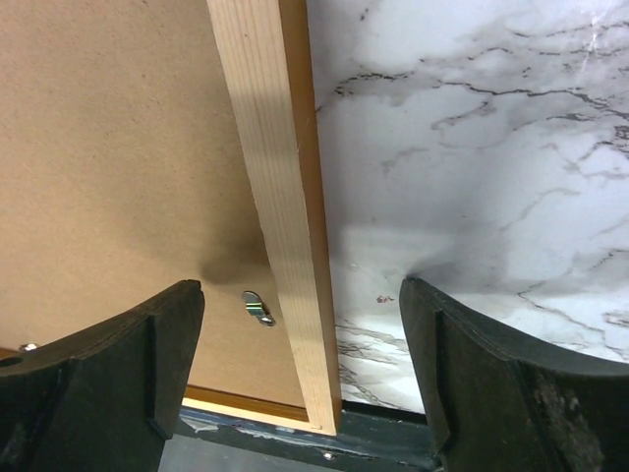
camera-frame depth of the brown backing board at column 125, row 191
That's 14.3 cm.
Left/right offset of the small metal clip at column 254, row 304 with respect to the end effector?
That's 2.3 cm to the left.
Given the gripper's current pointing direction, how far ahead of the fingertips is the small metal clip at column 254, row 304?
It's 1.0 cm.
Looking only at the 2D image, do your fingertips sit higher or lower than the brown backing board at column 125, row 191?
The fingertips are lower in the 2D image.
